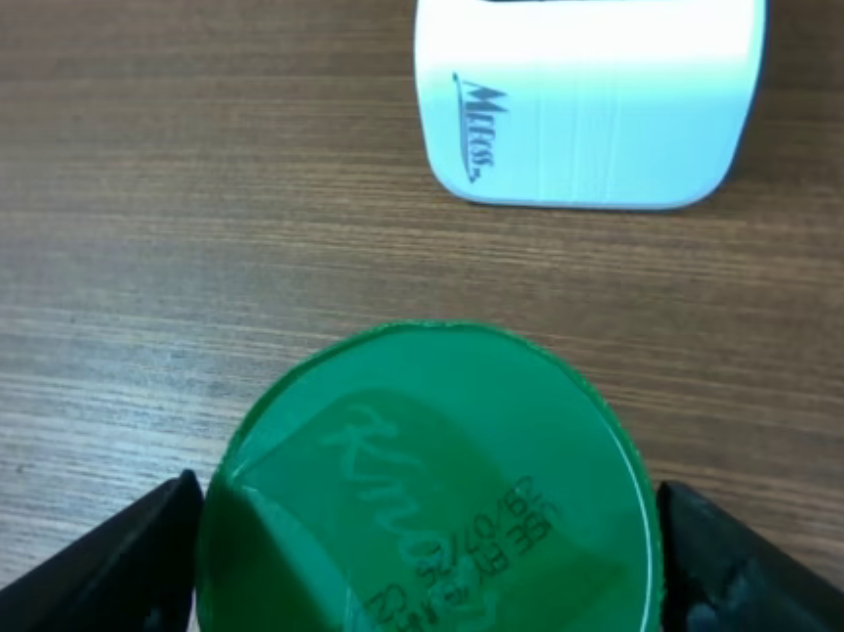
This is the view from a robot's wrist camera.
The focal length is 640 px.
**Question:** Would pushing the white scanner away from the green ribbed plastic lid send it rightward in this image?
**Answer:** Yes.

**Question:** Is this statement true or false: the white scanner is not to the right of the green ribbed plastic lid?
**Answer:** False.

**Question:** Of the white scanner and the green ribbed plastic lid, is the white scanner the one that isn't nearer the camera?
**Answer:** Yes.

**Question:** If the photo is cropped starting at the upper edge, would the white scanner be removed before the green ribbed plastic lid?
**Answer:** Yes.

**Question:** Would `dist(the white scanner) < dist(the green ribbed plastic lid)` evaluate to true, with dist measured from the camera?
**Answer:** No.

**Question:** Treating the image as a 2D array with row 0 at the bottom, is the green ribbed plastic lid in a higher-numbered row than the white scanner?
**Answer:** No.

